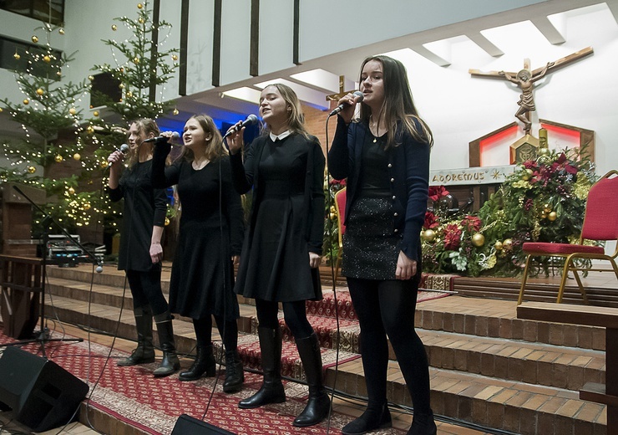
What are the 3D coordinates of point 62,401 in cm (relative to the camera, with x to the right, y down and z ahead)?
(-121, 90, 258)

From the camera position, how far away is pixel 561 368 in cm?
244

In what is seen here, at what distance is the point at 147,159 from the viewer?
3.18 meters

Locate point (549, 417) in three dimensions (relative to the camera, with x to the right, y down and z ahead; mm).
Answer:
(950, 788, 2082)

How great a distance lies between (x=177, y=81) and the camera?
325 inches

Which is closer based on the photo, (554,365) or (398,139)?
(398,139)

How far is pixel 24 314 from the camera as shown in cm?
402

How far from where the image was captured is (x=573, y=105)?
244 inches

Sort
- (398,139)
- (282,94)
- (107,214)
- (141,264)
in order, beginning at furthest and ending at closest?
(107,214) > (141,264) > (282,94) > (398,139)

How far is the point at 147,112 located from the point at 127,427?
5538mm

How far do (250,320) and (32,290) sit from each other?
5.61 feet

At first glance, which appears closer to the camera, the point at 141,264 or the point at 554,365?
the point at 554,365

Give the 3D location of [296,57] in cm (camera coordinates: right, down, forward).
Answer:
(-15, -201, 661)

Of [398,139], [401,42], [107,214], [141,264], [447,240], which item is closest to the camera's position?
[398,139]

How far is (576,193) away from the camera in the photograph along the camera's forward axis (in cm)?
425

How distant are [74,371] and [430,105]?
577 centimetres

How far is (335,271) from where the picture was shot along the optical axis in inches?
182

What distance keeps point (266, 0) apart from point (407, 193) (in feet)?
19.6

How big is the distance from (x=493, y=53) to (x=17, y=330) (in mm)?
6135

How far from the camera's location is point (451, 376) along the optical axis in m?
2.66

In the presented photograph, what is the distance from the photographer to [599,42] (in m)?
6.06

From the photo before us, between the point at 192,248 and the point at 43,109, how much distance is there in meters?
7.11
